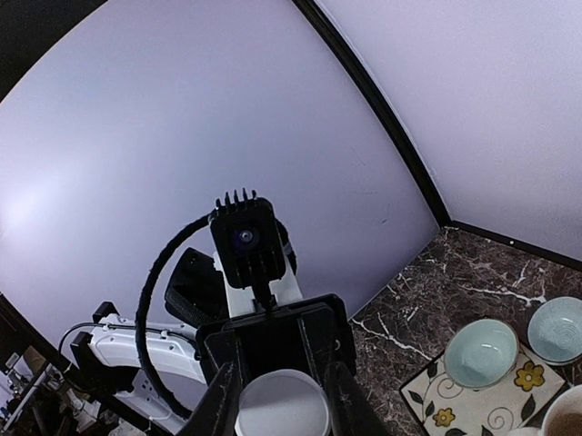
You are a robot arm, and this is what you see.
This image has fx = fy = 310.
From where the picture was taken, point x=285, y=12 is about 603 mm away.
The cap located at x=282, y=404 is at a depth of 78 mm.
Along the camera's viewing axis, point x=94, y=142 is 557 mm out.
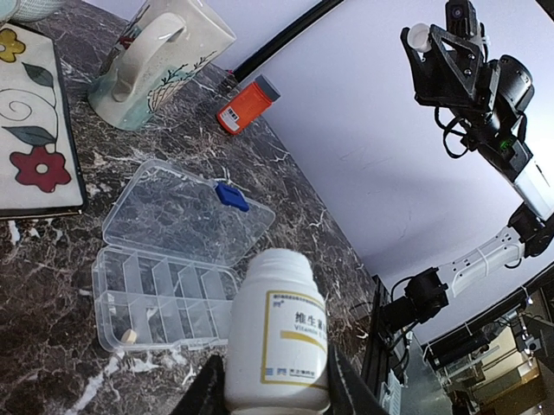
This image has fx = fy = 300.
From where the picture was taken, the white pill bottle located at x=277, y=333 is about 80 mm away.
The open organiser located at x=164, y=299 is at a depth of 195 mm.
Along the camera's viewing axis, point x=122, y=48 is 211 mm out.
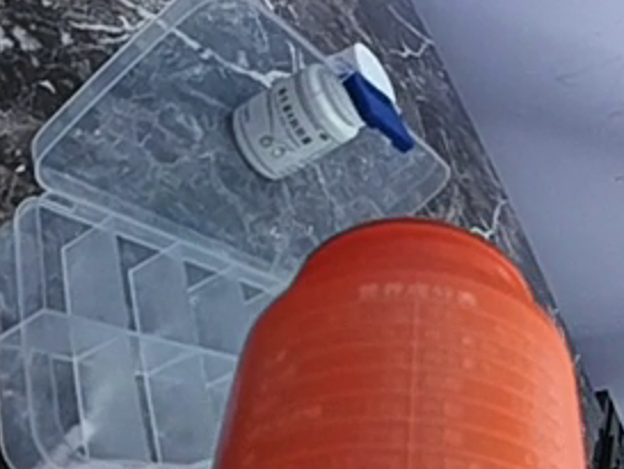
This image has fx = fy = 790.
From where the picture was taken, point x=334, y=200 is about 369 mm away.
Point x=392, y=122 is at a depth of 200 mm.
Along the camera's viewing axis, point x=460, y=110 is 735 mm out.
